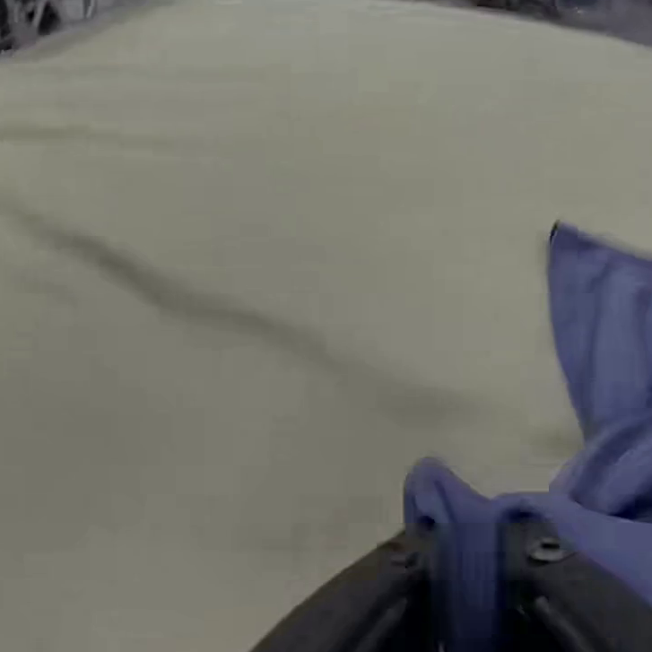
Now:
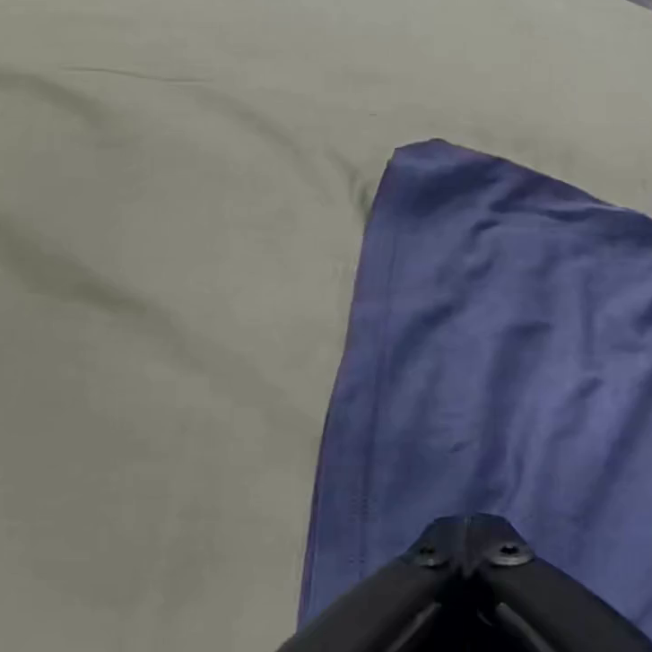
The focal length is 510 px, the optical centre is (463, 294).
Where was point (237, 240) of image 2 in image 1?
[341, 279]
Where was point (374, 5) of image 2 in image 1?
[418, 81]
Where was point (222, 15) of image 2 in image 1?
[290, 98]
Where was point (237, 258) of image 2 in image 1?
[343, 292]
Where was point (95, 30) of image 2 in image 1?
[180, 115]
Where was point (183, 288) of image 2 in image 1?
[304, 315]
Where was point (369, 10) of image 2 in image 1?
[414, 86]
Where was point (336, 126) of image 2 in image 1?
[405, 188]
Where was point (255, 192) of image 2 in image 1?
[349, 242]
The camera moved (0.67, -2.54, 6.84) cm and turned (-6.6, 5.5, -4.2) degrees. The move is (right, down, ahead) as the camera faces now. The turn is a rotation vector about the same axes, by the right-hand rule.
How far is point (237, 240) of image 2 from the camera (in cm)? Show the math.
In image 1: (341, 279)
Lens distortion: too large to triangulate
Estimated depth ≈ 23.3 cm
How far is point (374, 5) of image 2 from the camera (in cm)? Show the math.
In image 1: (418, 81)
Lens distortion: too large to triangulate
Estimated depth ≈ 51.0 cm
